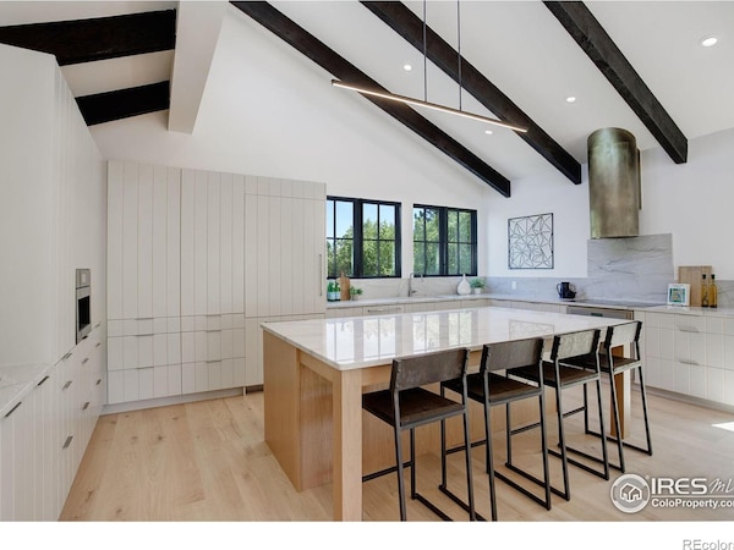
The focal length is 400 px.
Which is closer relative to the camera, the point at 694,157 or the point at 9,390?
the point at 9,390

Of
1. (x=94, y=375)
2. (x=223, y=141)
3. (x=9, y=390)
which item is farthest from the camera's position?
(x=223, y=141)

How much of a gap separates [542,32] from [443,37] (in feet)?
3.02

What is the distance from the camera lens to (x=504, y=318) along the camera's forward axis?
3.21m

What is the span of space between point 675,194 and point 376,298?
3633 mm

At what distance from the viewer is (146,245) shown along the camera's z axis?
3.67 meters

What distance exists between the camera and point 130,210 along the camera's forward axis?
3.62 m

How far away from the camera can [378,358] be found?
75.6 inches

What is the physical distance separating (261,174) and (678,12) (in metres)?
4.07

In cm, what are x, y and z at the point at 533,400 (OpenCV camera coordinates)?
(141, 106, 336)

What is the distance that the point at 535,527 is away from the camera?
4.93ft

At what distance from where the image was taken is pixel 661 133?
394 cm

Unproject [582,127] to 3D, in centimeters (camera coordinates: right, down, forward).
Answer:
(246, -168, 454)

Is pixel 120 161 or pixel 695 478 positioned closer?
pixel 695 478

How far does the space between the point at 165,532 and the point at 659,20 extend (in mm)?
4509

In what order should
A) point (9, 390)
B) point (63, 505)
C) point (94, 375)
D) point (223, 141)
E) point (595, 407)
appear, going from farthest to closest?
point (223, 141) → point (595, 407) → point (94, 375) → point (63, 505) → point (9, 390)

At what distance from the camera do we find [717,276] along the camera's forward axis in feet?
13.1

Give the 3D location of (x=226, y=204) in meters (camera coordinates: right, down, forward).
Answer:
(-1.40, -0.70, 4.00)

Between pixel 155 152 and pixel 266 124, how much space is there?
126 centimetres

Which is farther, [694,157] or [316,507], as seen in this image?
[694,157]

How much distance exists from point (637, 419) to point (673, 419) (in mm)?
299

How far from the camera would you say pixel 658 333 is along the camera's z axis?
391 centimetres

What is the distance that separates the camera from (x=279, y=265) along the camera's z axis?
4.25 metres
